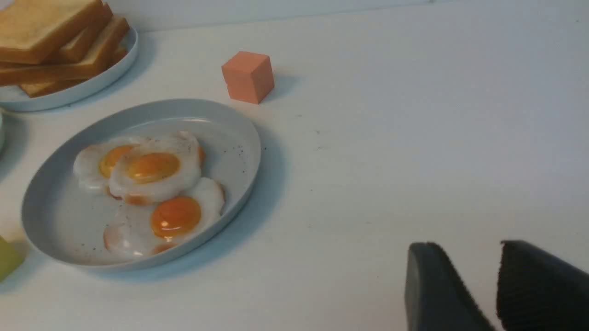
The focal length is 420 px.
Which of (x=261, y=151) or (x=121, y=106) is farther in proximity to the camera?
(x=121, y=106)

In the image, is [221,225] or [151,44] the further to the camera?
[151,44]

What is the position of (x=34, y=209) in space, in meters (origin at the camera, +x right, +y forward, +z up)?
(-0.206, 0.321, -0.028)

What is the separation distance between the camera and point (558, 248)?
0.262 metres

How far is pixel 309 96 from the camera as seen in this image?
41.2cm

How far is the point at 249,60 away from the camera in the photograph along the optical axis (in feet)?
1.332

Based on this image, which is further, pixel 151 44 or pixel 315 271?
pixel 151 44

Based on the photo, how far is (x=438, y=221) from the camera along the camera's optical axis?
288 millimetres

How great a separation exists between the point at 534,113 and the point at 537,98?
23 millimetres

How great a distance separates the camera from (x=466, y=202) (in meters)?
0.296

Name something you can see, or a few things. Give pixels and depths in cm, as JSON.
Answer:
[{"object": "eggs", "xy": [154, 170], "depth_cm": 32.9}, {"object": "orange cube", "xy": [248, 76], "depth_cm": 39.2}, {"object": "half-cropped toast", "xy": [55, 41], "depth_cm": 43.1}]

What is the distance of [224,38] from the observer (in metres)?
0.522

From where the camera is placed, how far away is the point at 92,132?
383mm

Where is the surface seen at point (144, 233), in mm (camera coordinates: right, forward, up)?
(-114, 301, -43)

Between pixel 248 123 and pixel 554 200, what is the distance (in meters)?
0.241

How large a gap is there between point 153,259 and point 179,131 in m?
0.141

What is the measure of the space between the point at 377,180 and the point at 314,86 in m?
0.147

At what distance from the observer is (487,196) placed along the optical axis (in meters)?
0.298
